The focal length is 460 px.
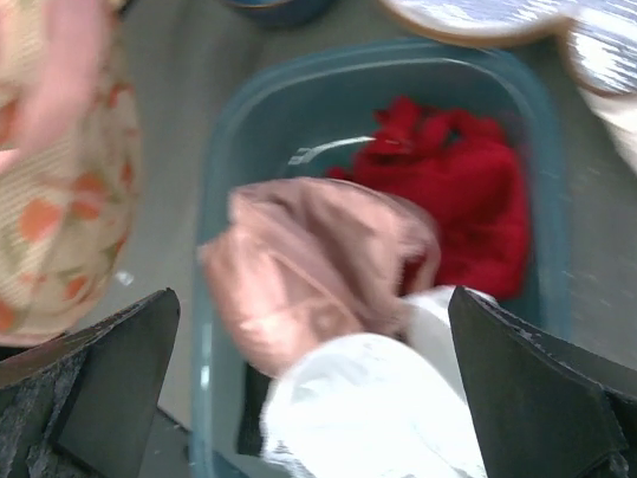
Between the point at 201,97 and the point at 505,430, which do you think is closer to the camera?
the point at 505,430

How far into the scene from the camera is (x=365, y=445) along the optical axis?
293 mm

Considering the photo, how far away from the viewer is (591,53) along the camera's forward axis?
26.8 cm

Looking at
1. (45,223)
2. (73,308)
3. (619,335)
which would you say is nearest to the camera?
(45,223)

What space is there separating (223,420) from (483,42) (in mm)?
323

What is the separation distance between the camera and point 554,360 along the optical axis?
8.9cm

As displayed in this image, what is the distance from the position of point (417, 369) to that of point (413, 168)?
0.163m

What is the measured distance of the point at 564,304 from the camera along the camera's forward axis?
10.41 inches

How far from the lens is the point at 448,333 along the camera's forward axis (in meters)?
0.251

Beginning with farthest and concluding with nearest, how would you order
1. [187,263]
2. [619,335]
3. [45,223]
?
[187,263] → [619,335] → [45,223]

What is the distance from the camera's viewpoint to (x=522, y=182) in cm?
31.2

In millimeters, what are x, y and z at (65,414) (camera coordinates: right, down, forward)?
(-46, 32, 85)

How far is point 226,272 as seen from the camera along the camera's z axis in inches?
11.86

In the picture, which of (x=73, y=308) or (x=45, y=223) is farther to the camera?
(x=73, y=308)

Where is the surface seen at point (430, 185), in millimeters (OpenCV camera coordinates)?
(84, -40, 345)

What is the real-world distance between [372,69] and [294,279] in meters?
0.161

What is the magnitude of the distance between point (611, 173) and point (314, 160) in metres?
0.232

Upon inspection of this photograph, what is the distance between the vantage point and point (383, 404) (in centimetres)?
28.2

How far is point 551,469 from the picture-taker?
0.279 feet

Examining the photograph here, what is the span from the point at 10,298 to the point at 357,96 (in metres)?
0.266

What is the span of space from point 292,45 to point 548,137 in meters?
0.259

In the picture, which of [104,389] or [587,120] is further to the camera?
[587,120]

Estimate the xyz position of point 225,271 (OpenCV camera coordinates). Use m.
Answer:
(-0.060, 0.021, 0.301)
